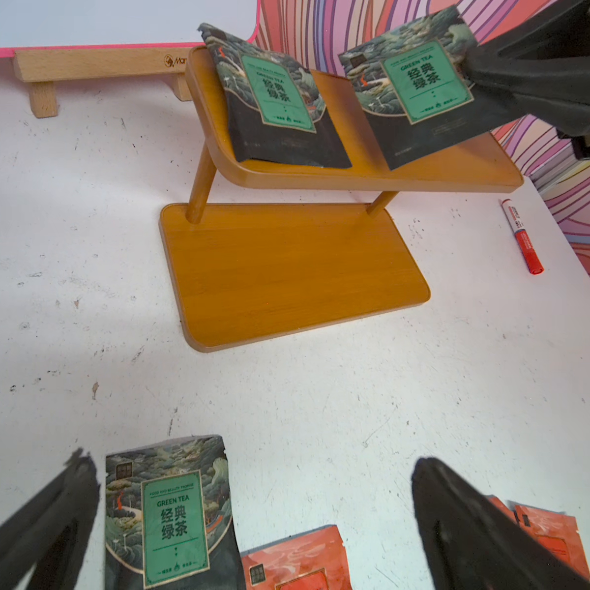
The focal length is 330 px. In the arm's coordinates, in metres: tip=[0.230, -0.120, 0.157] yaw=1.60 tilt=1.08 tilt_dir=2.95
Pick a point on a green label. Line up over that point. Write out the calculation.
Green label: at (431, 89)
Spot straight below the gripper: (170, 498)
Offset right in the image ≈ 0.101 m
Offset up in the image ≈ 0.193 m
Image right, in the arm's axes = (cos(yaw), sin(yaw)) = (cos(1.60), sin(1.60)) = (-0.029, 1.000)
Image up, in the arm's axes = (-sin(yaw), cos(yaw)) = (-1.000, -0.029)
Move = offset right · image right + offset up · image up = 0.101 · (-0.029, 1.000) + 0.193 · (-1.000, -0.029) = (-0.196, 0.095) m
New position = tip + move = (0.230, -0.120) + (-0.196, 0.095) = (0.034, -0.025) m
Distance to move = √((-0.196)² + 0.095²) = 0.218 m
Lined up to begin with (within 0.02 m)? 0.218 ≥ 0.02, so no
